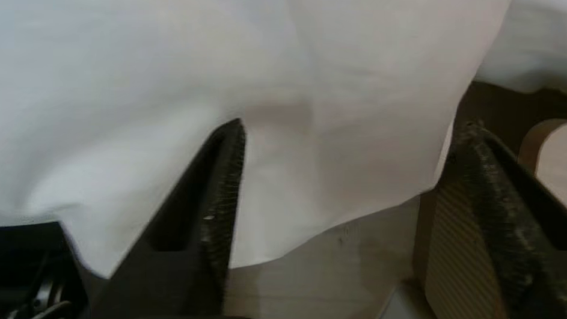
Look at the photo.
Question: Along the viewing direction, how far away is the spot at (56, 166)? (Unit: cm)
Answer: ~15.0 centimetres

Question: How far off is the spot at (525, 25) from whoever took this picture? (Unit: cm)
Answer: ~16.5 centimetres

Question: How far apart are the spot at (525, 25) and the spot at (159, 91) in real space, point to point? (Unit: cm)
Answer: ~16.0 centimetres

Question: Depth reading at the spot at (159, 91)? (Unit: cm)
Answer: ~13.7 centimetres

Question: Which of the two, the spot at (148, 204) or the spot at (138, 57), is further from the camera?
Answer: the spot at (148, 204)

